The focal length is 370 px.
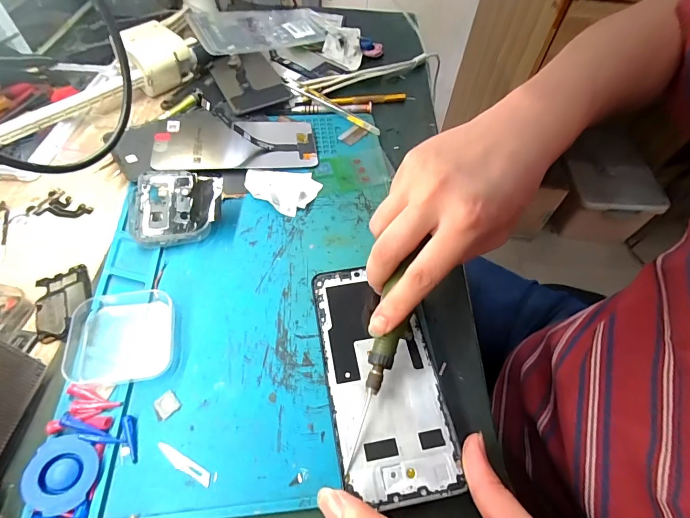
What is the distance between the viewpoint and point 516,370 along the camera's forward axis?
400 millimetres

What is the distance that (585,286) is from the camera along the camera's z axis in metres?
1.072

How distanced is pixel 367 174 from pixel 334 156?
45 mm

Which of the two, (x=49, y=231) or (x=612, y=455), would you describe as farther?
(x=49, y=231)

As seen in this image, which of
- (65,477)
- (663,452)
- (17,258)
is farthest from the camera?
(17,258)

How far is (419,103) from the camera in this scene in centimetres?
44.4

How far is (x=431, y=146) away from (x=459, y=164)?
1.12 inches

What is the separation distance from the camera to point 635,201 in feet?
3.717

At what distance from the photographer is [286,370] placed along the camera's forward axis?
0.838 ft

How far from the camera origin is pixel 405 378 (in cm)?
24.8

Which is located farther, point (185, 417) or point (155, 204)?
point (155, 204)

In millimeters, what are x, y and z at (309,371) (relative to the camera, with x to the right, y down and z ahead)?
(-25, 78, 256)

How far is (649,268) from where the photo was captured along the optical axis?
0.301 metres

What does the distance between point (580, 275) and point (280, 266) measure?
3.545ft

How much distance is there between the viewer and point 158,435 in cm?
22.8

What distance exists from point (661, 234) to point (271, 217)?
1.473m

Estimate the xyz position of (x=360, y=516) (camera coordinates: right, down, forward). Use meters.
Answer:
(0.007, 0.109, 0.155)

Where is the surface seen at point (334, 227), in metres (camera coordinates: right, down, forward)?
(-0.009, -0.028, 0.331)

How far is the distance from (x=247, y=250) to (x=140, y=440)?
6.07 inches

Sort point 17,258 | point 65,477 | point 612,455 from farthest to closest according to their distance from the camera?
1. point 17,258
2. point 612,455
3. point 65,477

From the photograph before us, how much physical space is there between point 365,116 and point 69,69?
365 mm

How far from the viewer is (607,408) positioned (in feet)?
0.911
